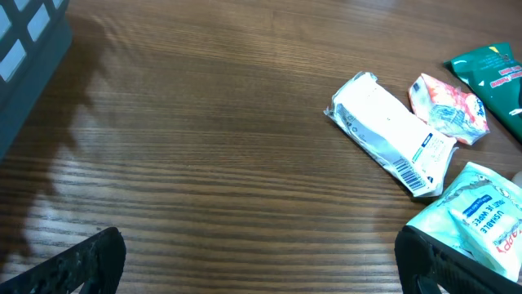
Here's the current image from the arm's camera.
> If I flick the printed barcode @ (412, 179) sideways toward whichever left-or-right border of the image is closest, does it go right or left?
right
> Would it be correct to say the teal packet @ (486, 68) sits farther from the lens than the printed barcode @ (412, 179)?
yes
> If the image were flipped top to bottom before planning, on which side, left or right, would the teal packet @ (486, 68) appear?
right
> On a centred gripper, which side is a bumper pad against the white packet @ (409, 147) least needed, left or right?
left
